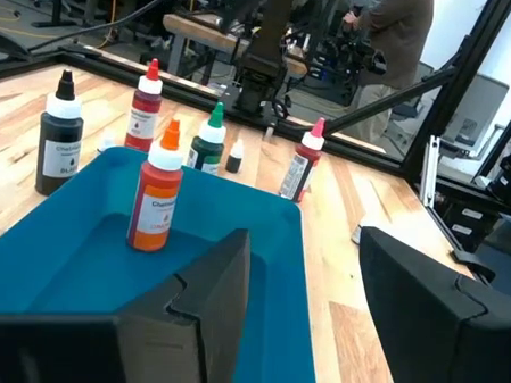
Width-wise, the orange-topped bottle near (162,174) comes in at 0.031 m.
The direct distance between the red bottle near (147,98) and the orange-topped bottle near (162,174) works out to 0.186 m.
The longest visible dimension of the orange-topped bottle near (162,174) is 0.117 m.
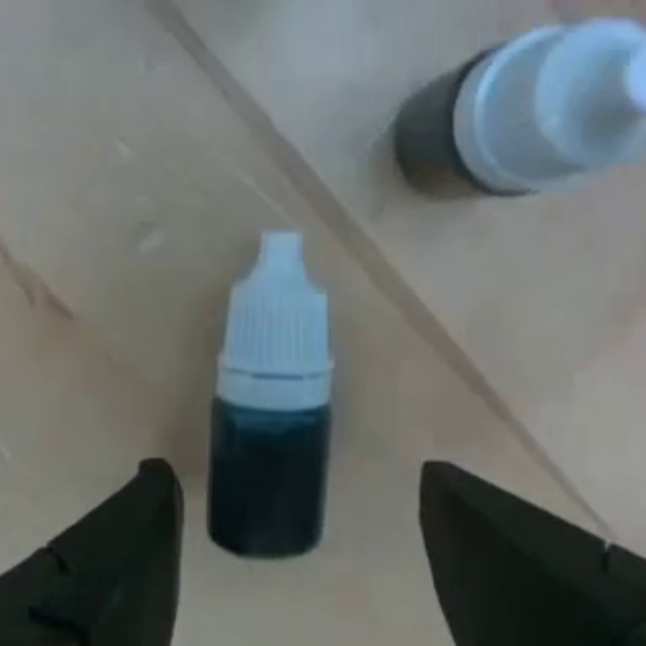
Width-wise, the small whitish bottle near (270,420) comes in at 0.016 m.
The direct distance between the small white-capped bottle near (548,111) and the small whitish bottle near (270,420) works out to 0.051 m.
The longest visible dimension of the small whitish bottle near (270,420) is 0.050 m.
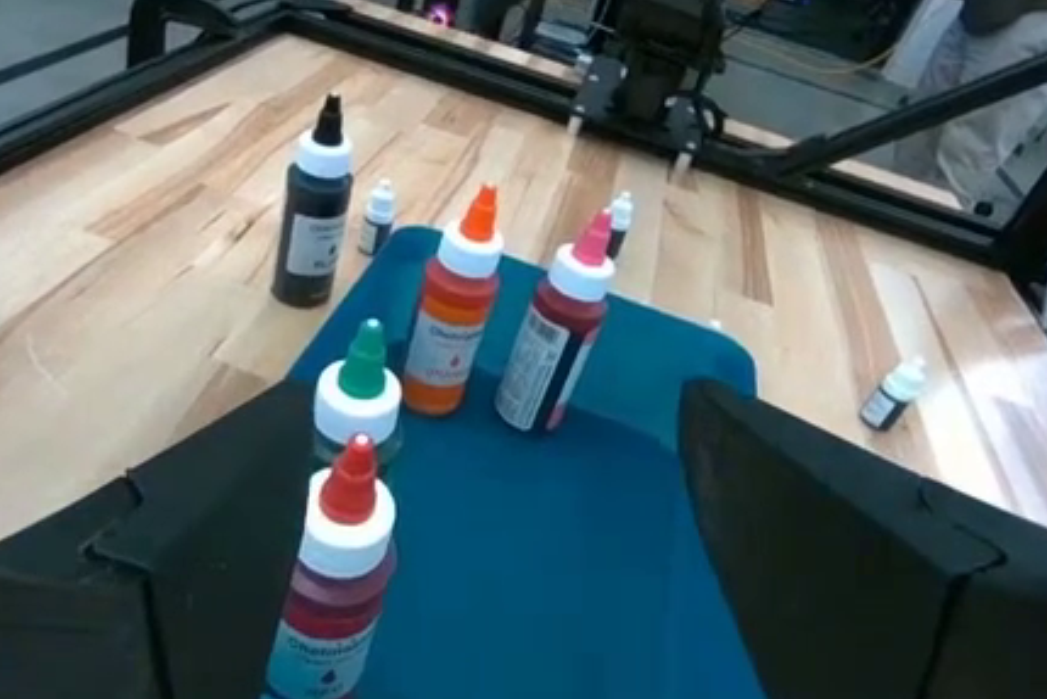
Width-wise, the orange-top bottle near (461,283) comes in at 0.031 m.
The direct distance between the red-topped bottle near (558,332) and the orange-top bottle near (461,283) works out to 0.052 m.
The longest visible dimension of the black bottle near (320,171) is 0.116 m.
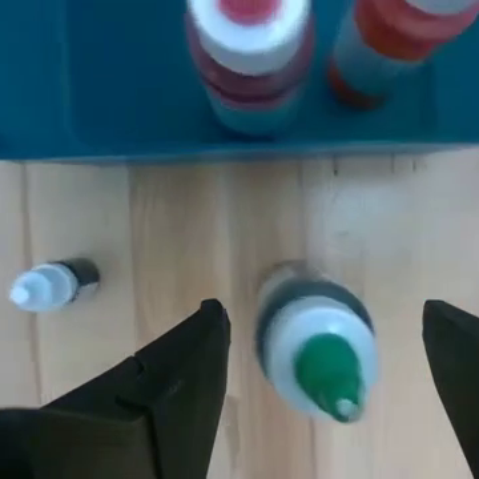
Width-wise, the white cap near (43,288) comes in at 0.016 m.
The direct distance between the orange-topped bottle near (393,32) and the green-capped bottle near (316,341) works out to 0.089 m.
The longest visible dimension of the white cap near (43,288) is 0.023 m.
